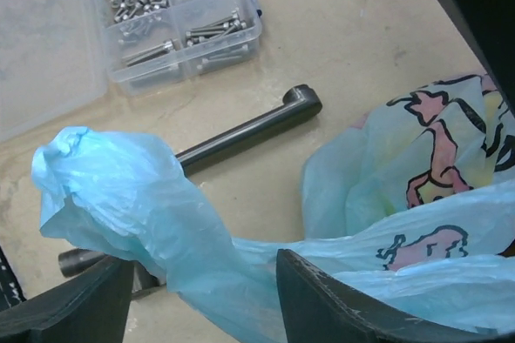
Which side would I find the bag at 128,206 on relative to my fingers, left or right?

In the photo, the bag at 128,206 is found to the left of the gripper.

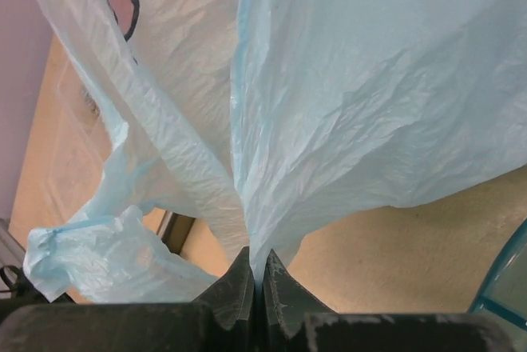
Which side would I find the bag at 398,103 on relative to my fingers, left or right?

In the photo, the bag at 398,103 is found to the right of the gripper.

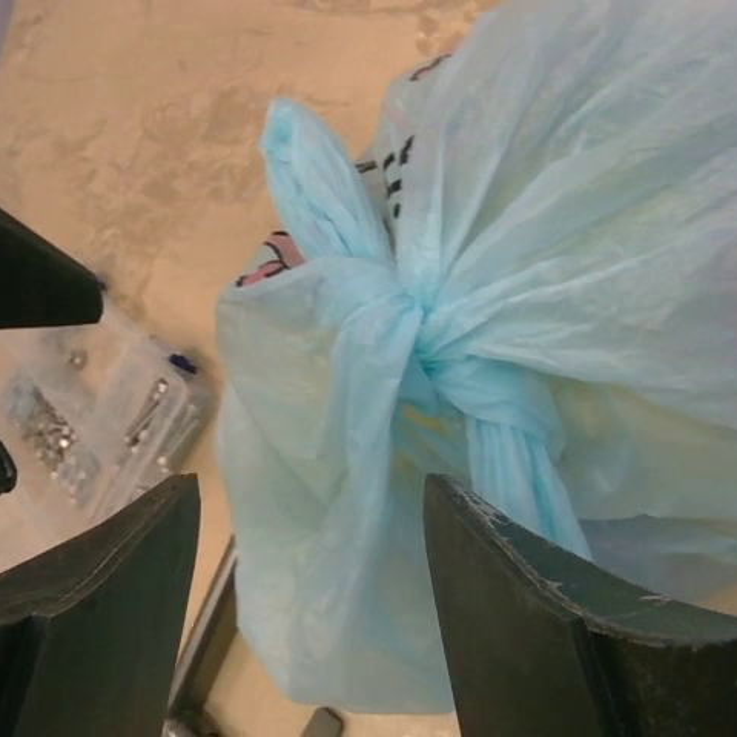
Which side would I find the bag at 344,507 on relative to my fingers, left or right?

In the photo, the bag at 344,507 is found to the right of the gripper.

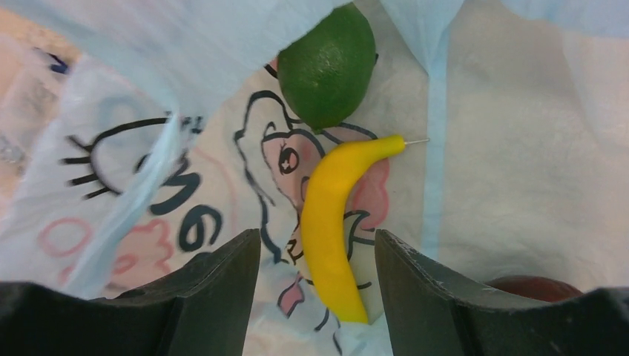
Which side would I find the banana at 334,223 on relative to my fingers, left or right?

In the photo, the banana at 334,223 is found to the right of the gripper.

